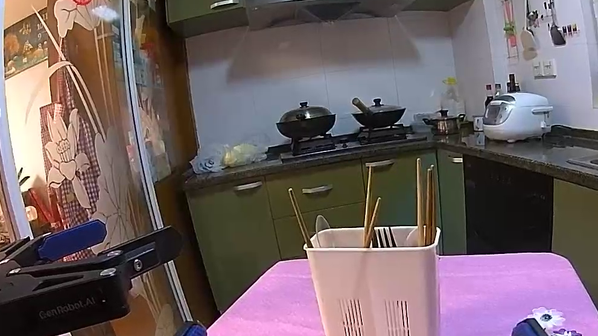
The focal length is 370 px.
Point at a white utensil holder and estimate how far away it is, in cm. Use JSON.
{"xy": [376, 295], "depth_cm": 39.6}
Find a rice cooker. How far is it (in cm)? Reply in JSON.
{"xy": [513, 115], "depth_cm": 143.3}
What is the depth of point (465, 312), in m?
0.512
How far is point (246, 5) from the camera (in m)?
1.572
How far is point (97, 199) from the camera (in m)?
0.820
